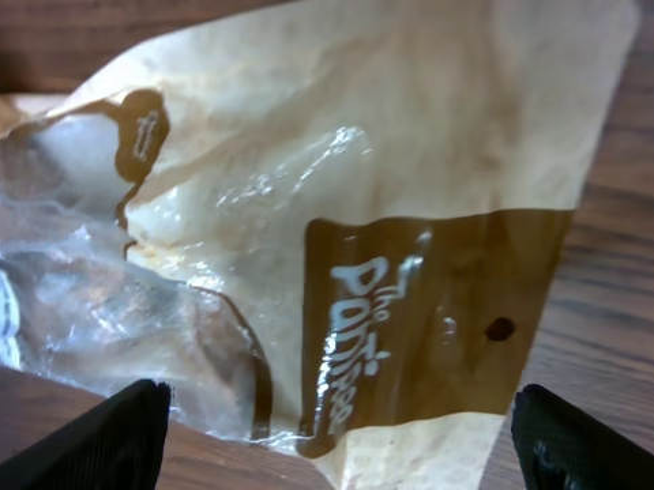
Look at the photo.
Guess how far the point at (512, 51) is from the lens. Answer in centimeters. 8.8 cm.
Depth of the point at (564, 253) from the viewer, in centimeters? 10.4 cm.
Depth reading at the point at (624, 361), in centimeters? 11.1 cm.
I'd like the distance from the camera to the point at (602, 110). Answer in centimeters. 8.7 cm.
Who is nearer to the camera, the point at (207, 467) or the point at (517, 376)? The point at (517, 376).
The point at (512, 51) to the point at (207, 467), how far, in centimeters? 21.5 cm.
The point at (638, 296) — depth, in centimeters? 10.2 cm.
